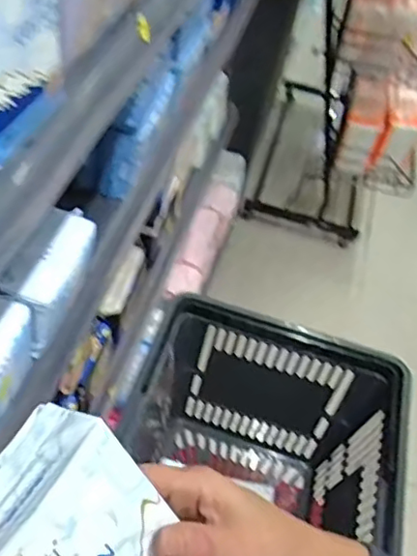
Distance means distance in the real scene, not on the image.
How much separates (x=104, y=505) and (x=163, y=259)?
843 millimetres

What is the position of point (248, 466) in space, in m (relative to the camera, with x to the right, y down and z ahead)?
(0.060, 0.298, 0.966)

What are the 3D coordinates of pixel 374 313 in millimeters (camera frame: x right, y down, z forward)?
(518, 114, 1992)

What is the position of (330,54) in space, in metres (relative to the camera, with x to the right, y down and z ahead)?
(0.315, -0.589, 1.638)

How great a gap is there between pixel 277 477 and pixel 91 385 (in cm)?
33.4

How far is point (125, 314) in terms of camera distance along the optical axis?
94.9 centimetres

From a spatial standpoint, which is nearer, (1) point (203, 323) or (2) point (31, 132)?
(2) point (31, 132)

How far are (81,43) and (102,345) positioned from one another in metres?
0.51

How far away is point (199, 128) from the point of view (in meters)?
1.23

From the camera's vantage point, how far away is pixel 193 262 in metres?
1.32

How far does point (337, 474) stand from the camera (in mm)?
843

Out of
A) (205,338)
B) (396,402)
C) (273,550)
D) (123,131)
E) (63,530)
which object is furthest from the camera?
(205,338)

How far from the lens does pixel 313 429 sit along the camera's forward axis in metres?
0.90

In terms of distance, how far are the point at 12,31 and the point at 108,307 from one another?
0.60 metres

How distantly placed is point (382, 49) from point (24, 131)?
52.58 inches

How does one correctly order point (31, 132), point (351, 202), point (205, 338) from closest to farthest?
1. point (31, 132)
2. point (205, 338)
3. point (351, 202)

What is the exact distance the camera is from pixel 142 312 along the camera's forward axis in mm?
1032

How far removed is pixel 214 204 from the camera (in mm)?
1437

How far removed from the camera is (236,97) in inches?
57.64

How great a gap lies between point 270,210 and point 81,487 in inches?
65.49

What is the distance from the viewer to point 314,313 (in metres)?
1.97

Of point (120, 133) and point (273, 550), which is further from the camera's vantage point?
point (120, 133)

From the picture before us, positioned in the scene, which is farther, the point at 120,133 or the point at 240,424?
the point at 240,424
